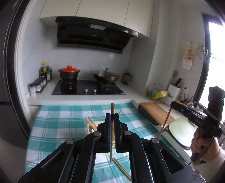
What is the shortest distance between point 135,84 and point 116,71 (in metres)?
0.35

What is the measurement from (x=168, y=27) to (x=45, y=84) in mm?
1674

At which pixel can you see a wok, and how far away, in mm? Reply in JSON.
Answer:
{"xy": [107, 76], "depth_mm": 896}

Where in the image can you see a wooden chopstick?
(112, 109)

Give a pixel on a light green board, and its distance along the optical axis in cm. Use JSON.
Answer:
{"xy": [182, 130], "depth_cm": 49.4}

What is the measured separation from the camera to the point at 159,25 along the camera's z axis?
2.433 feet

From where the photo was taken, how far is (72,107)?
2.147ft

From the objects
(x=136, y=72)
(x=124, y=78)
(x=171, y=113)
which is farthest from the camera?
(x=124, y=78)

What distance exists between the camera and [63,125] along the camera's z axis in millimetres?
477

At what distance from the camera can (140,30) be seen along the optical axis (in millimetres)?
817

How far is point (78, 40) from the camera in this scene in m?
0.87

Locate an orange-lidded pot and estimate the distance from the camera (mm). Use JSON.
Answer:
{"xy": [69, 72], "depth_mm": 777}

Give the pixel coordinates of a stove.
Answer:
(87, 88)

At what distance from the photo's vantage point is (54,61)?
93.2cm

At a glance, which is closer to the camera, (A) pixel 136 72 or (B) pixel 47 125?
(B) pixel 47 125

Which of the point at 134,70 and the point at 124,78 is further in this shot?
the point at 124,78

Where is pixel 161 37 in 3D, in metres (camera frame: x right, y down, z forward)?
(0.605, -0.661, 0.821)

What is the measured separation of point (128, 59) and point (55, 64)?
1081 millimetres

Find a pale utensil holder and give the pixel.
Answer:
(97,122)

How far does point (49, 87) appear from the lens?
2.535 ft

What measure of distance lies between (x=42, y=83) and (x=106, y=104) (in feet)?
2.31

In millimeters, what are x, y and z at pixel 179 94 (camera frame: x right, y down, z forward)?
(829, 38, 861)

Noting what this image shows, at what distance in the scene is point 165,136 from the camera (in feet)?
1.60
